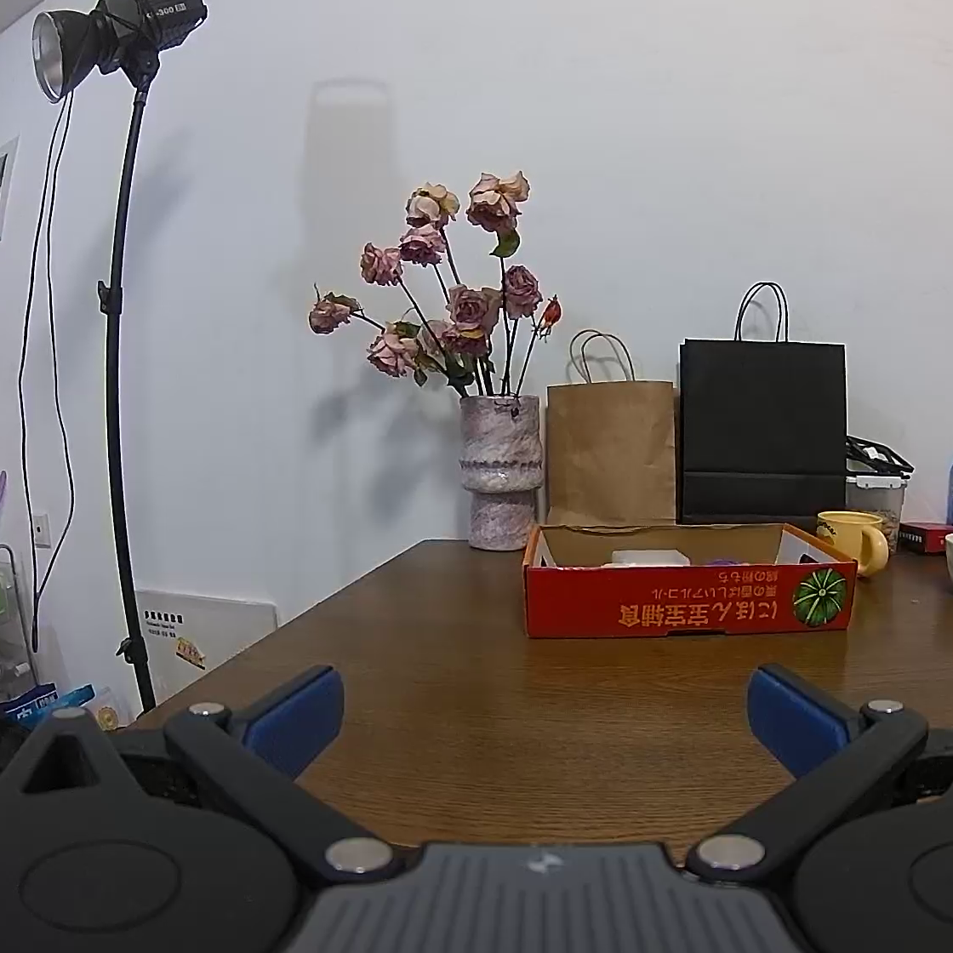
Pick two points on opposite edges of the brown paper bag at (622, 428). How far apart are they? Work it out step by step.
True size ~ 20.7 cm
Endpoints: (546, 428), (674, 428)
Size in the image = 674 - 546 = 128 px
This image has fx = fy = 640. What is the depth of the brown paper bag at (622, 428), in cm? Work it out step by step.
Distance = focal length * true size / size in the image = 640 * 20.7 / 128 = 103.5 cm
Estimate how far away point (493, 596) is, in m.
0.745
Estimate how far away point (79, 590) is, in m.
1.312
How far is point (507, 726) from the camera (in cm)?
42.9
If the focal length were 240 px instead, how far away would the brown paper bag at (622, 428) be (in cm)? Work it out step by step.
Distance = focal length * true size / size in the image = 240 * 20.7 / 128 = 38.8 cm
